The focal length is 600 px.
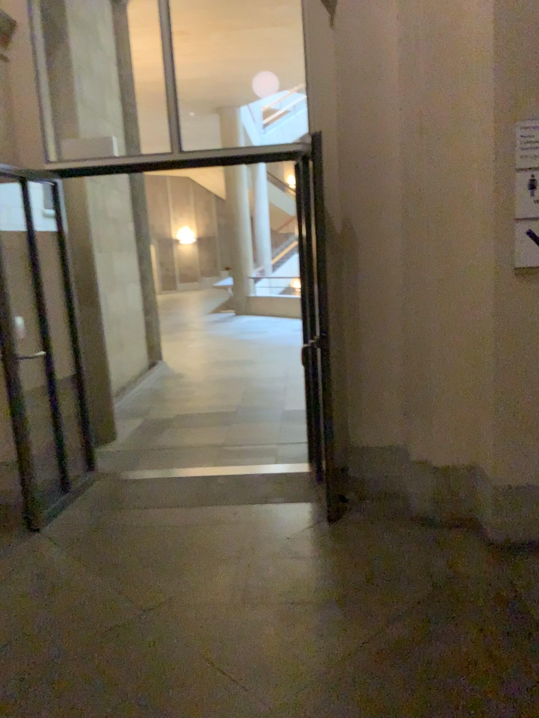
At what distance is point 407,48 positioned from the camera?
303cm

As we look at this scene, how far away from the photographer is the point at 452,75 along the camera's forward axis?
2.92 m

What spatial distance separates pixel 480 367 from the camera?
2953 millimetres

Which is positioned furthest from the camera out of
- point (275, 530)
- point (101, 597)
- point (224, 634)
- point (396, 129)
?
point (275, 530)

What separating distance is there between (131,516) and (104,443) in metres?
1.42

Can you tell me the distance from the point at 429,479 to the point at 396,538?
44 cm

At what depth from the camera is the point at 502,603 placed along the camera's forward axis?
8.38 ft

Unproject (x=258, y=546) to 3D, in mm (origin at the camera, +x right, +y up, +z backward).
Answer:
(-65, -1000, -3168)

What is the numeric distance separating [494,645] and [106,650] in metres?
1.52

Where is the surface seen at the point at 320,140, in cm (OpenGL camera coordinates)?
(26, 113, -314)

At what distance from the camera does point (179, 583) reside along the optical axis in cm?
287

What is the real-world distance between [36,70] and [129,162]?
83cm

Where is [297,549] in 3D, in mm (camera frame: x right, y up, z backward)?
(139, -997, -3111)

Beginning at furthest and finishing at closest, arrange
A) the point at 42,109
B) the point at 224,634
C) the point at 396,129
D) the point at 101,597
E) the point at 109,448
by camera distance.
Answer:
1. the point at 109,448
2. the point at 42,109
3. the point at 396,129
4. the point at 101,597
5. the point at 224,634

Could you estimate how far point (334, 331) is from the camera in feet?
11.7

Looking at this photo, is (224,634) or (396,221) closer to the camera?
(224,634)

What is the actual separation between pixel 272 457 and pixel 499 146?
268cm

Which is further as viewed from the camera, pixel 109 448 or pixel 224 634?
pixel 109 448

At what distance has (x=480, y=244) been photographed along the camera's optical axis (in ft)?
9.39

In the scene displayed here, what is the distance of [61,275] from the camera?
4.14 m

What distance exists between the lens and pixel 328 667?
7.35 feet

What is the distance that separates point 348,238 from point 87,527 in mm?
2274

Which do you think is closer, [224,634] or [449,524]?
[224,634]
